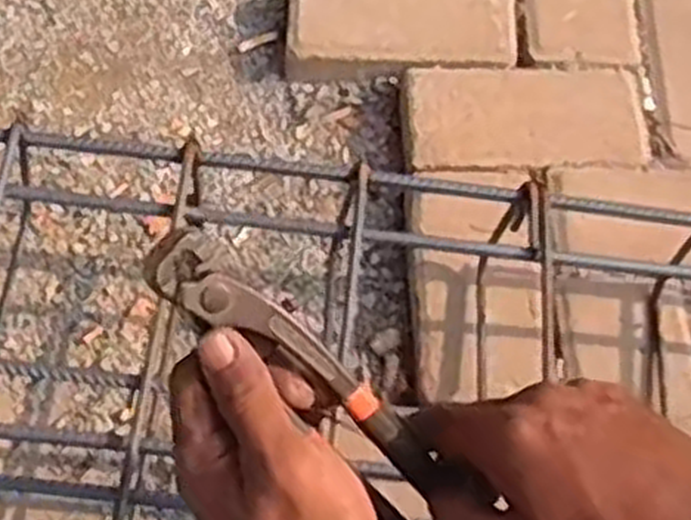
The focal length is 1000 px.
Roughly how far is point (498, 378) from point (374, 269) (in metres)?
0.145

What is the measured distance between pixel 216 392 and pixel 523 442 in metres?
0.118

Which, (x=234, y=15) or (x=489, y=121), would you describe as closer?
(x=489, y=121)

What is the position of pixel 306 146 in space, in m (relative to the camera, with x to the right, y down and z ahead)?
(-0.036, -0.103, 0.921)

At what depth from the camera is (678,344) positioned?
2.683ft

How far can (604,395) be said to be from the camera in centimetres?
41.1

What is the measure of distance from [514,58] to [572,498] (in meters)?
0.624

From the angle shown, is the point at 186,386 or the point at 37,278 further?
the point at 37,278

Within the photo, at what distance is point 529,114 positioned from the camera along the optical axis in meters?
0.905

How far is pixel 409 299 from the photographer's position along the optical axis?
83.8cm

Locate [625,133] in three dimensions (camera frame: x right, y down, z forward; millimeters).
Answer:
(242, -109, 906)

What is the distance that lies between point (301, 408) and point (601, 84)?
615mm

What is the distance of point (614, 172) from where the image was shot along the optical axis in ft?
2.912

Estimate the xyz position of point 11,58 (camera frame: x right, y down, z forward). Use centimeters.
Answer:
(-32.3, -19.5, 94.6)

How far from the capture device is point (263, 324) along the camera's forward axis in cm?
39.0

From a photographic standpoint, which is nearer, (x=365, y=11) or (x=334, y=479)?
(x=334, y=479)

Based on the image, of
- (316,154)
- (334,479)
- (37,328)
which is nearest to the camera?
(334,479)

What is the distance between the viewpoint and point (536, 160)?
2.931 feet

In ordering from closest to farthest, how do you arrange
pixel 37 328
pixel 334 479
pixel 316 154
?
pixel 334 479, pixel 37 328, pixel 316 154

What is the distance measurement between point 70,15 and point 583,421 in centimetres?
74.8

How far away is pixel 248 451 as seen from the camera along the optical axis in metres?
0.371

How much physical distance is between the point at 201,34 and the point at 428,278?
1.117ft

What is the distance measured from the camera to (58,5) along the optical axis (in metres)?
0.977
